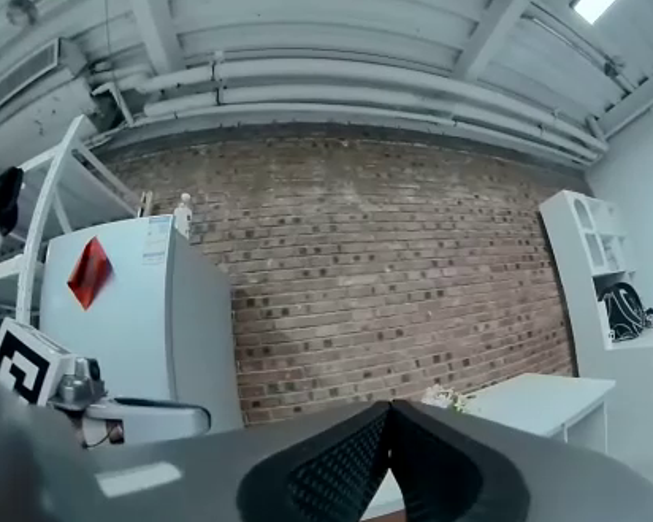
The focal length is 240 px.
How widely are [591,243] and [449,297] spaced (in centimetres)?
114.2

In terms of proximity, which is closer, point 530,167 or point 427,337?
point 427,337

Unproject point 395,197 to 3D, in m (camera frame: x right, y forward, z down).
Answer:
(0.391, 1.352, -0.380)

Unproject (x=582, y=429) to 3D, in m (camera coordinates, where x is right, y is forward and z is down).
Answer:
(1.072, 0.506, 0.739)

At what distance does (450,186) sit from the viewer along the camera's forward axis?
139.8 centimetres

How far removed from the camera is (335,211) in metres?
1.31

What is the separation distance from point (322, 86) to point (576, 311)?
6.983ft

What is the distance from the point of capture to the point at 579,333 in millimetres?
951

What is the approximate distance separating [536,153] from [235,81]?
2425mm

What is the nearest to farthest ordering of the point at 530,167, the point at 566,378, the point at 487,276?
the point at 566,378 < the point at 487,276 < the point at 530,167

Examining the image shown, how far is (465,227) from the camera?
1.30 meters

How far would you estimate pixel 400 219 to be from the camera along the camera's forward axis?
1305 millimetres

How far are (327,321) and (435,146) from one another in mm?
1388

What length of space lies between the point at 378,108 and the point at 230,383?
5.413 feet

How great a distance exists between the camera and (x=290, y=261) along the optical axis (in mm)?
1219

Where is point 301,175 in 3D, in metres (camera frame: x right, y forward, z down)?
(-0.151, 1.386, -0.490)

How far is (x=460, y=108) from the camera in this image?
1288mm

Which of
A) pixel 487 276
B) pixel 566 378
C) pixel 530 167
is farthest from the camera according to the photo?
pixel 530 167

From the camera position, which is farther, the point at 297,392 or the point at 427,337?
the point at 427,337

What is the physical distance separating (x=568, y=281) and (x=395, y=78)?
1.69 m

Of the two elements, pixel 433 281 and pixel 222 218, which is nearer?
pixel 433 281

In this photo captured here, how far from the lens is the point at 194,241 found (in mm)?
1252

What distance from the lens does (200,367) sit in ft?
2.23
